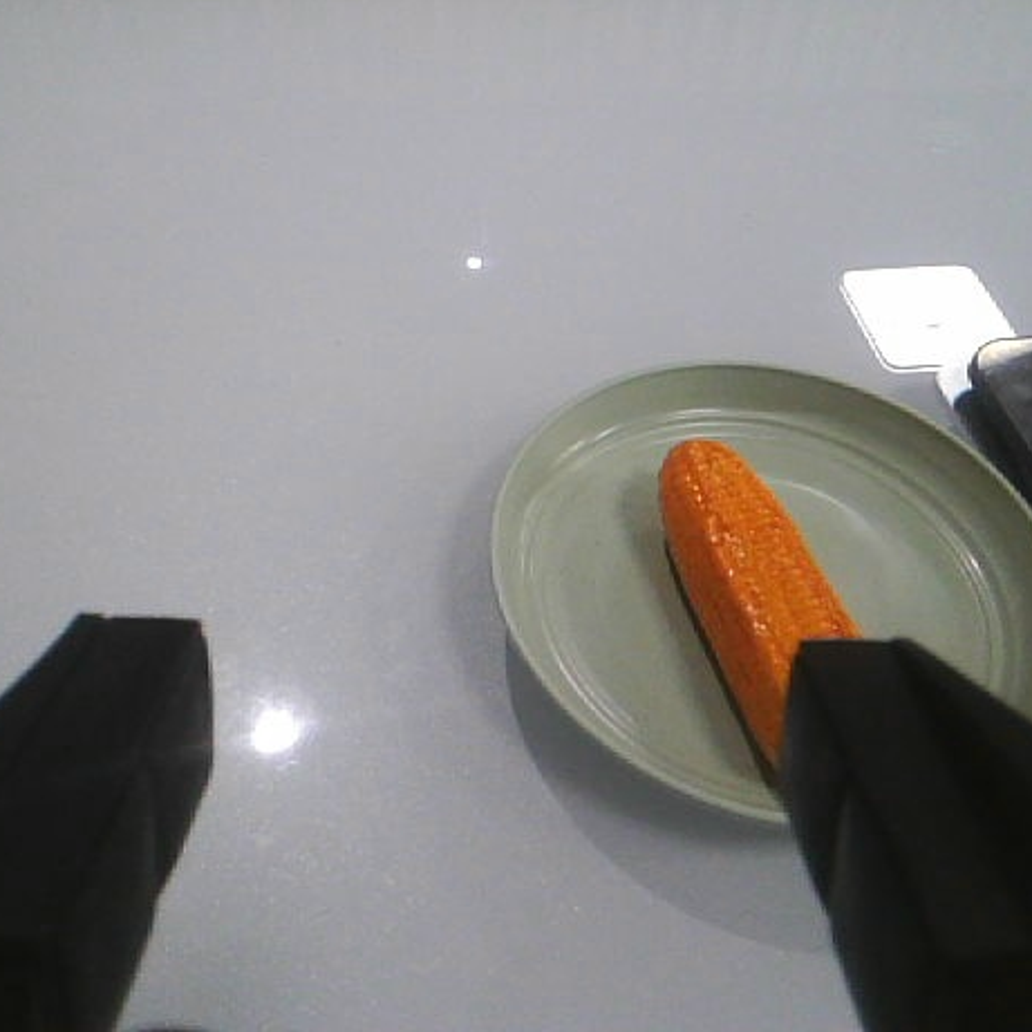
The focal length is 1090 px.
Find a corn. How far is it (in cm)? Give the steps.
Location: (757, 589)
Edge pixels: (699, 620), (812, 557)
Size in the image = √((812 - 699)² + (620 - 557)²) = 129 px
True size ≈ 4.3 cm
Depth = focal length · true size / size in the image = 1090 · 4.3 / 129 = 36.3 cm
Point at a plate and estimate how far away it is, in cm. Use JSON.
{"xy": [936, 556], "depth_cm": 40.7}
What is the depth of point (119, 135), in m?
0.607
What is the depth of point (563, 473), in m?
0.417
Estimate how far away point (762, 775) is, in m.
0.343
